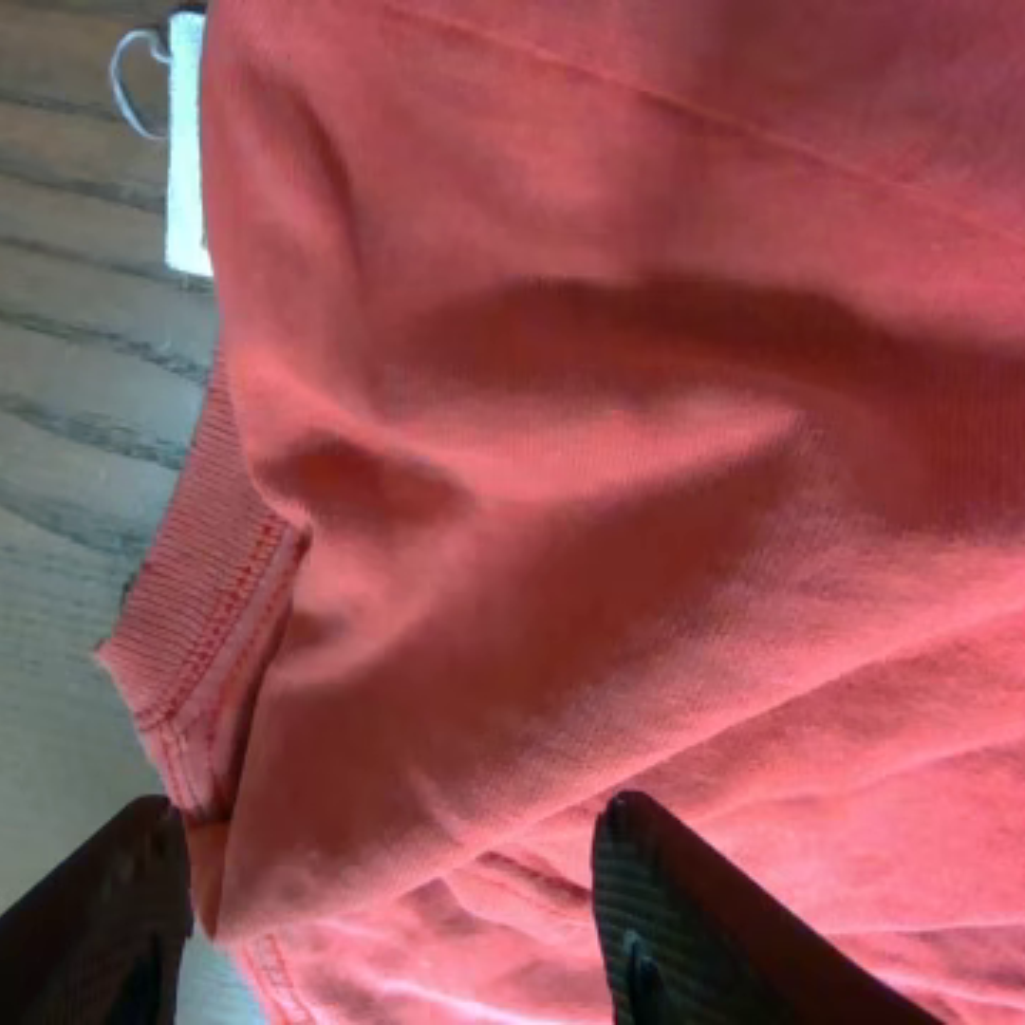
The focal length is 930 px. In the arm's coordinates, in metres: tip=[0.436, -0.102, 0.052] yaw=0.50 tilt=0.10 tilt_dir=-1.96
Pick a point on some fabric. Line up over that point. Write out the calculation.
Fabric: at (736, 496)
Going straight down, the gripper lands at: (410, 586)
Offset right in the picture ≈ 0.041 m
Offset up in the picture ≈ 0.022 m
Picture right, in the arm's axes = (cos(yaw), sin(yaw)) = (cos(0.50), sin(0.50)) = (0.878, 0.479)
Picture up, in the arm's axes = (-sin(yaw), cos(yaw)) = (-0.479, 0.878)
Move = offset right · picture right + offset up · picture up = 0.041 · (0.878, 0.479) + 0.022 · (-0.479, 0.878) = (0.025, 0.039) m
Target = tip + move = (0.436, -0.102) + (0.025, 0.039) = (0.461, -0.063) m
Length of the move = √(0.025² + 0.039²) = 0.046 m
Already lined up (within 0.02 m)? 0.046 ≥ 0.02, so no
